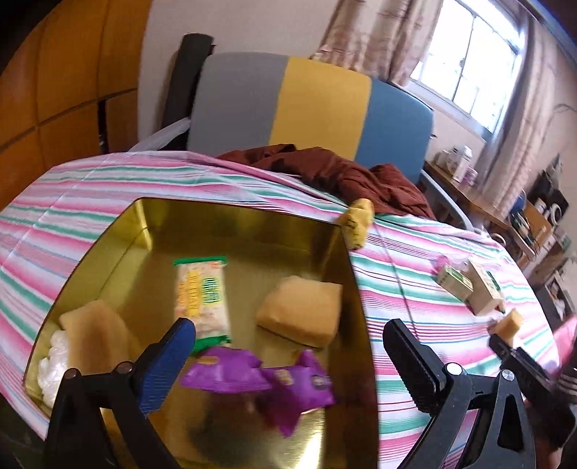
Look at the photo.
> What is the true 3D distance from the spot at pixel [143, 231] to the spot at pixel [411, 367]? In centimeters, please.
32.7 cm
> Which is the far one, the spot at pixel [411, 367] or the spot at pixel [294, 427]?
the spot at pixel [294, 427]
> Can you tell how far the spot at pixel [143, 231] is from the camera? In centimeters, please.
26.8 cm
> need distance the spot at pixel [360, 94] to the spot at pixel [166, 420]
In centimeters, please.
111.2 cm
